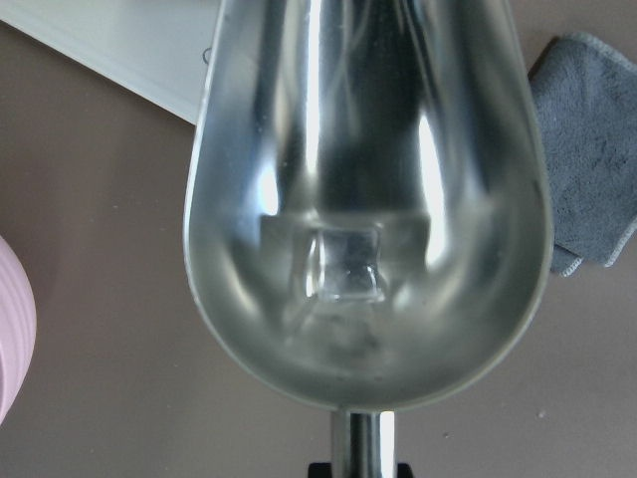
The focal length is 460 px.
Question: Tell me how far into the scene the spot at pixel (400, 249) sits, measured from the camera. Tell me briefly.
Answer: The spot at pixel (400, 249) sits about 14.1 cm away.

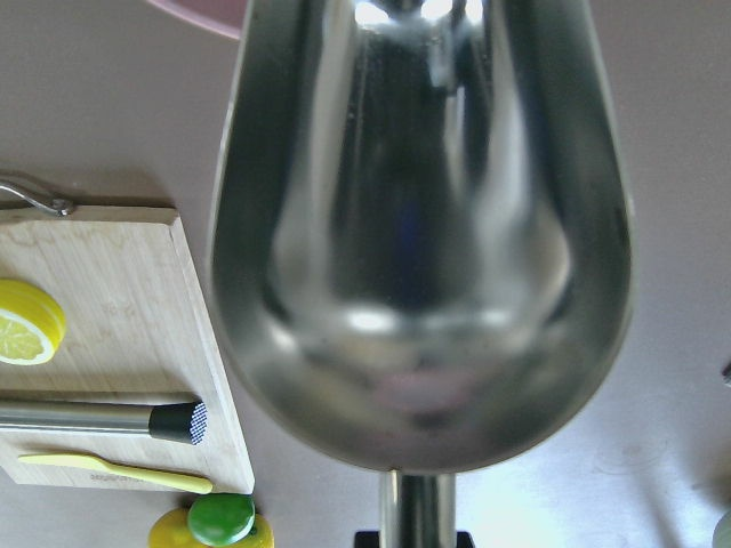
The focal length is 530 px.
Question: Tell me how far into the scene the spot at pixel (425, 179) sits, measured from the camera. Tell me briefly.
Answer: The spot at pixel (425, 179) sits about 15.2 cm away.

